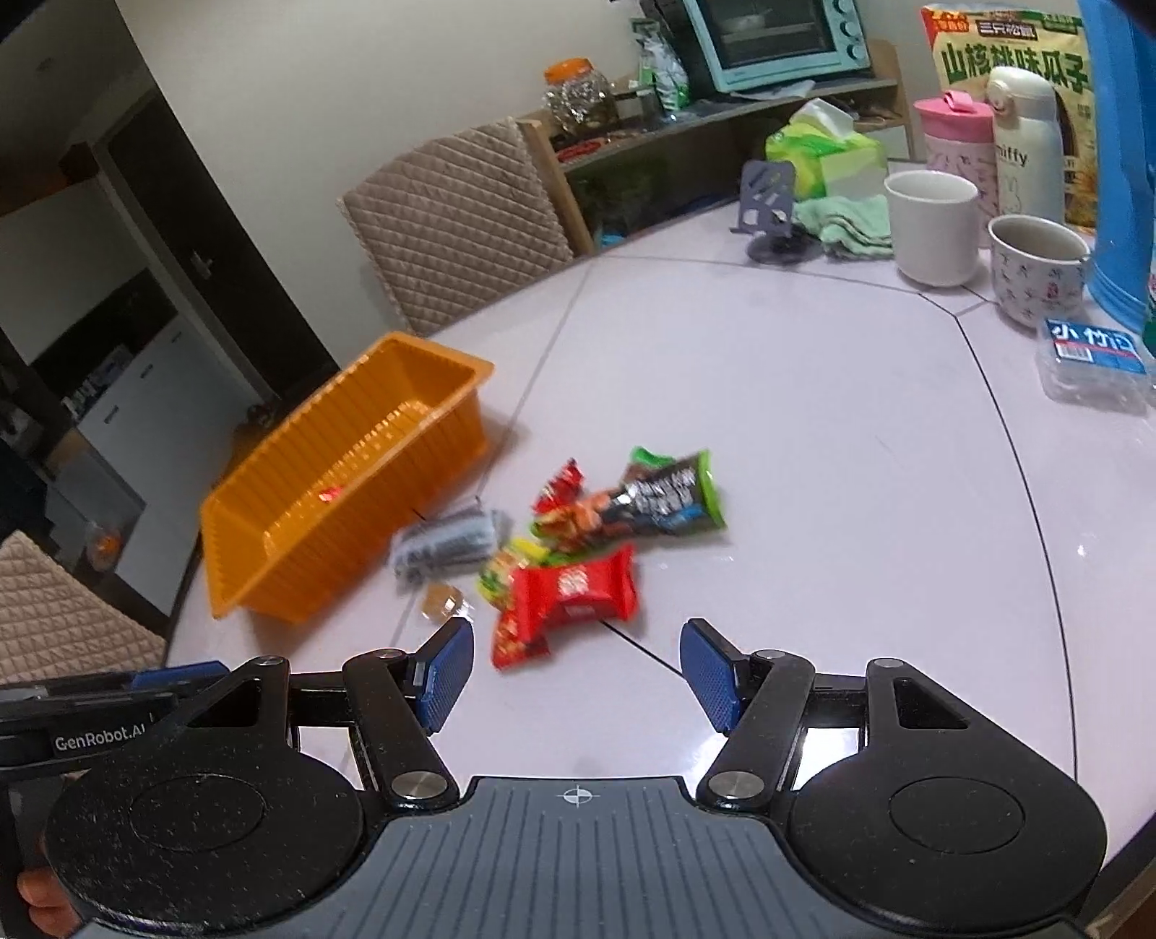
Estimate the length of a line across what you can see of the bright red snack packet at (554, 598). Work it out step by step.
Physical span ≈ 6.7 cm
Edge pixels: (512, 608), (632, 580)
Span in the image = √((632 − 512)² + (608 − 580)²) = 123 px
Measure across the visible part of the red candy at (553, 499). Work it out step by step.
Physical span ≈ 3.7 cm
Edge pixels: (539, 514), (580, 472)
Span in the image = √((580 − 539)² + (514 − 472)²) = 59 px
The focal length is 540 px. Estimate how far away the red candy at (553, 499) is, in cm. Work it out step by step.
Depth = focal length × physical span / span in the image = 540 × 3.7 / 59 = 33.9 cm
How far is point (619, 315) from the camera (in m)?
0.503
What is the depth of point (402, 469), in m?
0.376
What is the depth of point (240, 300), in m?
2.534
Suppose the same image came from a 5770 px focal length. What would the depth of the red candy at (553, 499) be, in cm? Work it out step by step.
Depth = focal length × physical span / span in the image = 5770 × 3.7 / 59 = 361.8 cm
